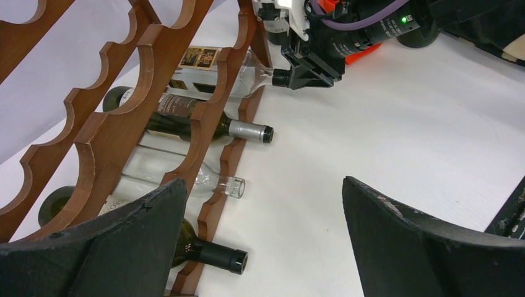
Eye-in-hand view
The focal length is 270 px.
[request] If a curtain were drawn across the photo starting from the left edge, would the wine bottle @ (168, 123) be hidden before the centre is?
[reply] Yes
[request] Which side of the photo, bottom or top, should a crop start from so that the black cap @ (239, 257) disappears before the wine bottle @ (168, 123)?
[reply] Bottom
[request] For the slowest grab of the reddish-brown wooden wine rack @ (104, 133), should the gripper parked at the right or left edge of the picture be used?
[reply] Right
